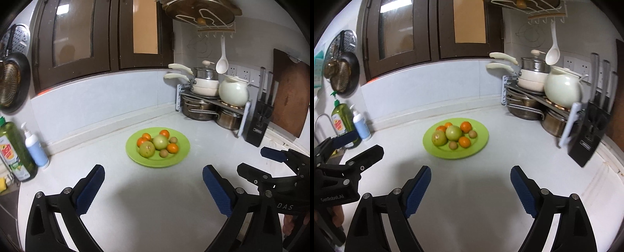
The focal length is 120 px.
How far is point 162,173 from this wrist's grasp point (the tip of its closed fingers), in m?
0.205

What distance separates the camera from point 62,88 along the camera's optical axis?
32.1 centimetres

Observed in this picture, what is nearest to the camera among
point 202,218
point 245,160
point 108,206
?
point 202,218

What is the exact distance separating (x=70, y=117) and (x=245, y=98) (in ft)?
2.380

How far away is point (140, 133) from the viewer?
468 millimetres

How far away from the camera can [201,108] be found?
1.811ft

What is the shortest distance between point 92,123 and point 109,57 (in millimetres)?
306

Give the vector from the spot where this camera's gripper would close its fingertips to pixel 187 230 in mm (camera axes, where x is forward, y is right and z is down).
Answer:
(43, 69, 165)

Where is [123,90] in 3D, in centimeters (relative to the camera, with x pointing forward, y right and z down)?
(48.2, -13.3, -17.7)

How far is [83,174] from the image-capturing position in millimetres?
303

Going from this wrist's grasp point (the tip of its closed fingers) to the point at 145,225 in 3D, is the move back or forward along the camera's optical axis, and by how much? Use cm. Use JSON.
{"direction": "forward", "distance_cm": 5.8}

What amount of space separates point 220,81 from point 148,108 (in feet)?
1.452

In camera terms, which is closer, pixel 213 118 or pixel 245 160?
pixel 245 160

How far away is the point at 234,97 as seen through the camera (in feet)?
1.324

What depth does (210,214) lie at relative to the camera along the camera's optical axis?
0.196 metres

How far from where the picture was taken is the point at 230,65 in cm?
49.9

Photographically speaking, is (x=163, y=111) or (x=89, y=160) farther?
(x=163, y=111)

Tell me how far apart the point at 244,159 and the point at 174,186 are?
0.922ft

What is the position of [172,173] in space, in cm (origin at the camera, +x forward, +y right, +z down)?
(31.4, 5.1, 11.6)

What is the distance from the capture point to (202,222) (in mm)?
182

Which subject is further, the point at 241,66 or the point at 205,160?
the point at 241,66

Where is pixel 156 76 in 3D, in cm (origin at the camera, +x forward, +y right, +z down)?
(55.2, 1.5, -27.6)

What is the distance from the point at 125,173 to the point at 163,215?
6.39 inches

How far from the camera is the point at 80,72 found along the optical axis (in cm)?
38.6

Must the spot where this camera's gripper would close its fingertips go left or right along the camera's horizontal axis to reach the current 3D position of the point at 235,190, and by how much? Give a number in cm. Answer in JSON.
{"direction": "right", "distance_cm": 6.1}

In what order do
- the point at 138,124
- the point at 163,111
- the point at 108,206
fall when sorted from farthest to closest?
1. the point at 163,111
2. the point at 138,124
3. the point at 108,206

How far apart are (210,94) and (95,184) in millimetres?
594
